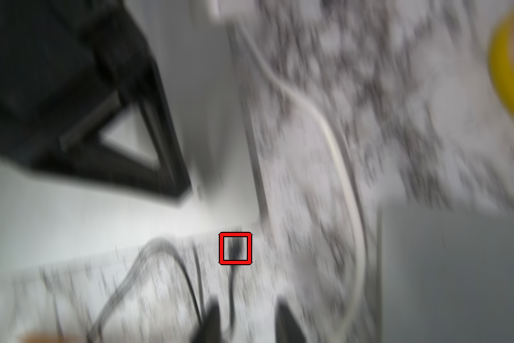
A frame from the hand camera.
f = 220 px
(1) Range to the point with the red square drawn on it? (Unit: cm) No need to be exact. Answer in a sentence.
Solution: Its depth is about 18 centimeters.
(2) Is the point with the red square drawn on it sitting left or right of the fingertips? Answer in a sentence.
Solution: I'd say left.
